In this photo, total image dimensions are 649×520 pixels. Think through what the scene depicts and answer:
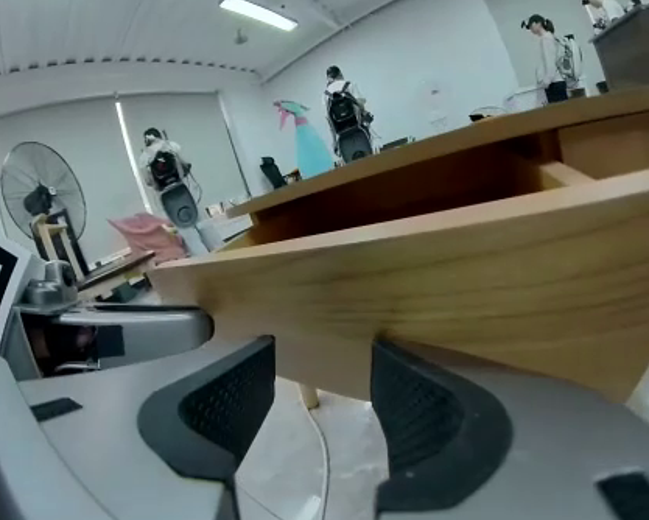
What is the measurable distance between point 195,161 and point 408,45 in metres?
3.451

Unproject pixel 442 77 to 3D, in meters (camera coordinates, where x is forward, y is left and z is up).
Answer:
(2.306, -1.581, 2.355)

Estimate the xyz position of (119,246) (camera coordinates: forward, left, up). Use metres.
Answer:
(2.191, 2.338, 0.069)

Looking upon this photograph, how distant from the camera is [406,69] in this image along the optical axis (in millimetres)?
2465

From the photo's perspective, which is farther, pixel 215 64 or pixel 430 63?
pixel 215 64

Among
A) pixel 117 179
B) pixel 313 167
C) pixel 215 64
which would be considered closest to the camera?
pixel 313 167

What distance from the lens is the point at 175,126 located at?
8.620ft

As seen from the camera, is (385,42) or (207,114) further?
(207,114)

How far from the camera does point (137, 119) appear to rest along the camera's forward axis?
2214 mm

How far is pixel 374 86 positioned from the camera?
279.5 centimetres

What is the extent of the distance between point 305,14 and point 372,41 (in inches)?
40.83

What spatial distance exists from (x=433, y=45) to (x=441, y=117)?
3.451 feet

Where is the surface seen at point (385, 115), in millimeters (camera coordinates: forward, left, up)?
(2940, -893, 2074)

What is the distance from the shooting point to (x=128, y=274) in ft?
2.318

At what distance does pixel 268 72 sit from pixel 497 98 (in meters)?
3.729

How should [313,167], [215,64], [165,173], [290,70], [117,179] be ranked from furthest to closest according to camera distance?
1. [290,70]
2. [215,64]
3. [117,179]
4. [165,173]
5. [313,167]

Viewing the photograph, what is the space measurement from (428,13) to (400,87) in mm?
1150

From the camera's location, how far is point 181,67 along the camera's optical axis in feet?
7.763

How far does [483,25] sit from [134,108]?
4.677m

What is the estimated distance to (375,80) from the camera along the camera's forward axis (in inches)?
107.51

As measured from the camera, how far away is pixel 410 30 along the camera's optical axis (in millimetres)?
2153

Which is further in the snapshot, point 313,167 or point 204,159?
point 204,159

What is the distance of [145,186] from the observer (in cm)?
241.3
